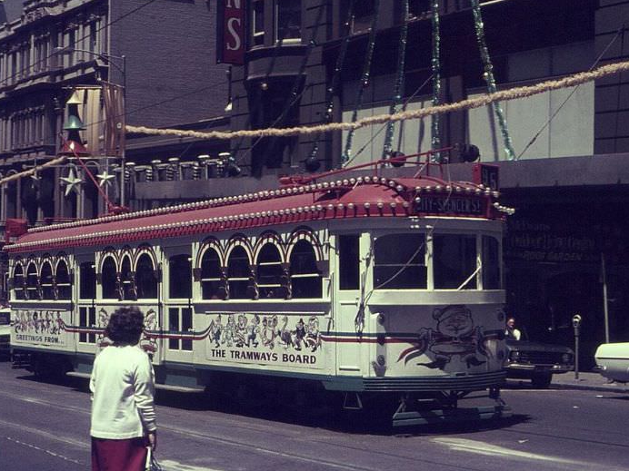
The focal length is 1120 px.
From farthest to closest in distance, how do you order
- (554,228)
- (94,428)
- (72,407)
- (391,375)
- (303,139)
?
(303,139) > (554,228) > (72,407) > (391,375) > (94,428)

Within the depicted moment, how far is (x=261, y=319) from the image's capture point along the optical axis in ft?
56.6

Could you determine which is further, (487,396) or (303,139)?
(303,139)

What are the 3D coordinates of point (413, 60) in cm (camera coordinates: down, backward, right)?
(-500, -3191, 281)

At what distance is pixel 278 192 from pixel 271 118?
1964 centimetres

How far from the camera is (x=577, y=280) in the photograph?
30.6m

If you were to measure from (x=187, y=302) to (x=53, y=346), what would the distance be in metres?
6.95

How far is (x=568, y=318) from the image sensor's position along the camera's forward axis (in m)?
31.0

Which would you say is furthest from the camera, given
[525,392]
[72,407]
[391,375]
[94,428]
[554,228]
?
[554,228]

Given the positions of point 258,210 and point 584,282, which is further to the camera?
point 584,282

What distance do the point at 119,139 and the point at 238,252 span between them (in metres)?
20.1

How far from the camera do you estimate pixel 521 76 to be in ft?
95.4

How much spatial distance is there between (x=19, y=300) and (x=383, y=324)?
14694 mm

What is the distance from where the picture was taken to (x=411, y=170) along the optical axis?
28.7m

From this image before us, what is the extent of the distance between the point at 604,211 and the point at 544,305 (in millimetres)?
4202

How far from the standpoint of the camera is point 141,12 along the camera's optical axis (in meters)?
54.4

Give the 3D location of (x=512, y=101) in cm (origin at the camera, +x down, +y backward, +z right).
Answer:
(-352, -2933, 517)

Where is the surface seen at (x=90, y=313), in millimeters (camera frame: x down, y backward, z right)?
(1631, -23277, -4675)

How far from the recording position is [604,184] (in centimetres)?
2396

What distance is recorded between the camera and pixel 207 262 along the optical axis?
18772 millimetres

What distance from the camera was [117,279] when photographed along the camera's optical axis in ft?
72.3

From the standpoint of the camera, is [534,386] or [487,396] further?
[534,386]

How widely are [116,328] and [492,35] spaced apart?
23139 mm
